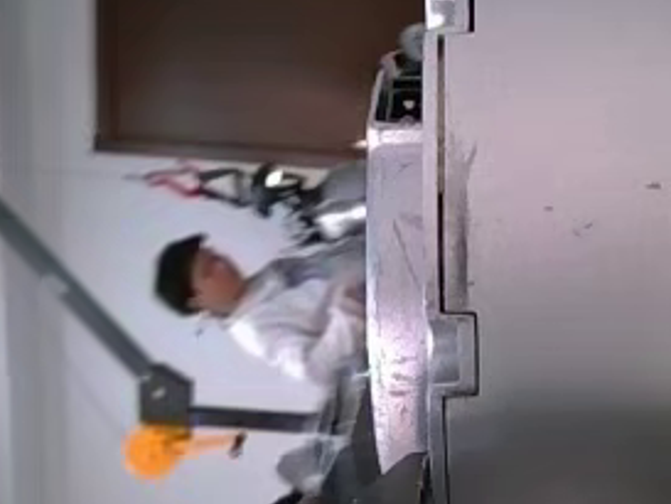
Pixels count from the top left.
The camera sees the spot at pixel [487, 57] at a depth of 9 cm.
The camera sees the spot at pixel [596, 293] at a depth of 8 cm.
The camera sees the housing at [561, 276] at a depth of 8 cm.
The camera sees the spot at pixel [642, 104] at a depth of 9 cm.
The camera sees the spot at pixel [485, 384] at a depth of 8 cm.
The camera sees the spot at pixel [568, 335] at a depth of 8 cm.
